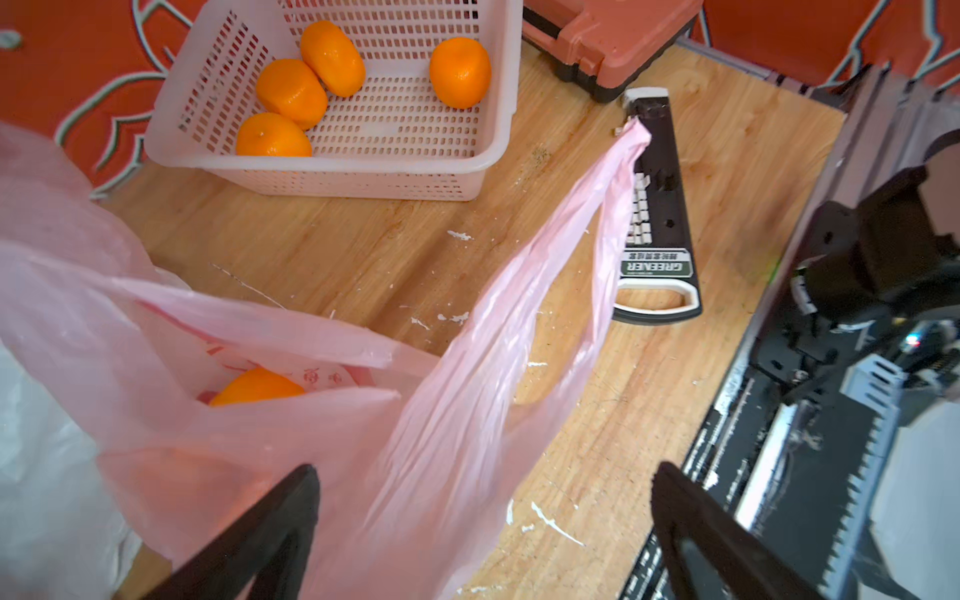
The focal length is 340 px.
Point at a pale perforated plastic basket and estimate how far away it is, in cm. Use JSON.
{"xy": [395, 144], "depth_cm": 42.3}
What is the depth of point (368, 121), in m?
0.438
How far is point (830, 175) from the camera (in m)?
0.375
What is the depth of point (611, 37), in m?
0.391
